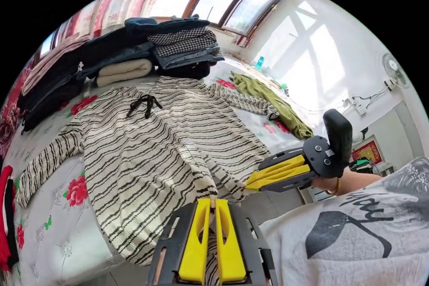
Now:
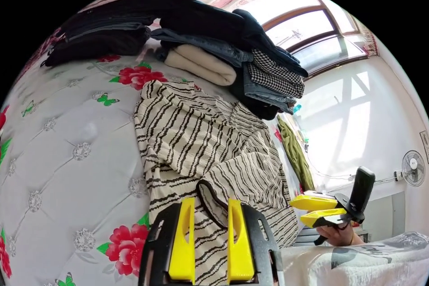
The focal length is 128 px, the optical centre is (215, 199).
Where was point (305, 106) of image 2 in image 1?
[267, 55]
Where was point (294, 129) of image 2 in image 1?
[264, 78]
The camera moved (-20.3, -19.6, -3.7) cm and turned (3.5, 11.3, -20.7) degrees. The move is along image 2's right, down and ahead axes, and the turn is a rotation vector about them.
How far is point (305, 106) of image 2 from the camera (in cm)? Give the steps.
Match in image 1: (267, 55)
Lens distortion: too large to triangulate
Estimated depth: about 133.9 cm
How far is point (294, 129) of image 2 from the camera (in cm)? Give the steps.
Match in image 1: (264, 78)
Lens distortion: too large to triangulate
Estimated depth: about 128.8 cm
